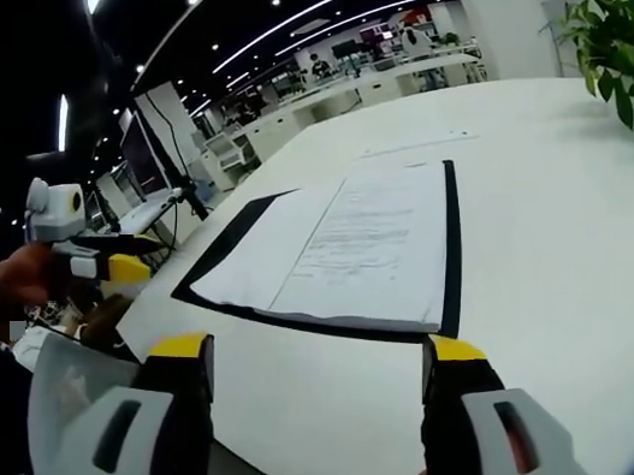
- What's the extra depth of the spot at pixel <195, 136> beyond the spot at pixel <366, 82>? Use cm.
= 148
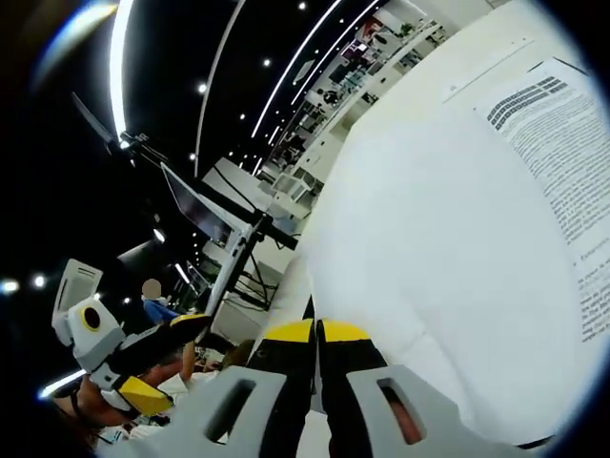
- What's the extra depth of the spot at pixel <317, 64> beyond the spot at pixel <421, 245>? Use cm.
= 412
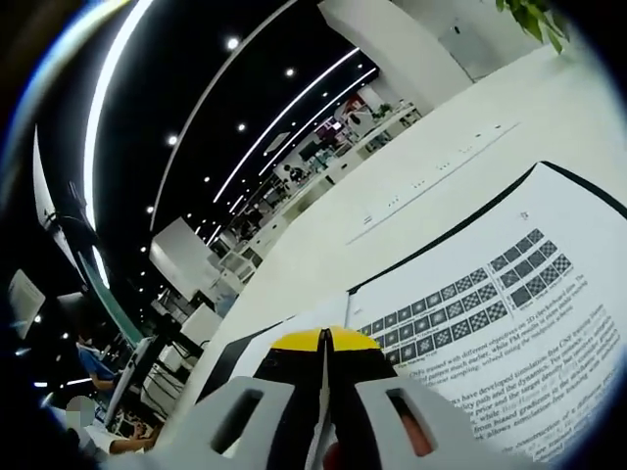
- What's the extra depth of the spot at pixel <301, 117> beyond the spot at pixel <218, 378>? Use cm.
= 499
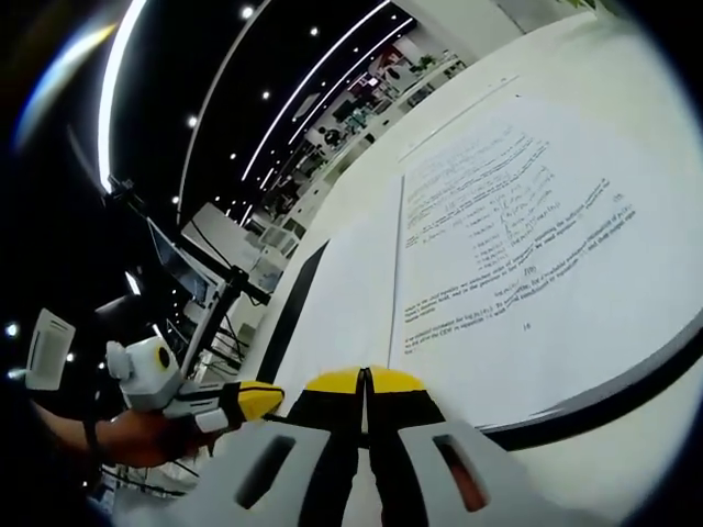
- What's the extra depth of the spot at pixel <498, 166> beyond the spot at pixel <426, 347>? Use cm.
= 3
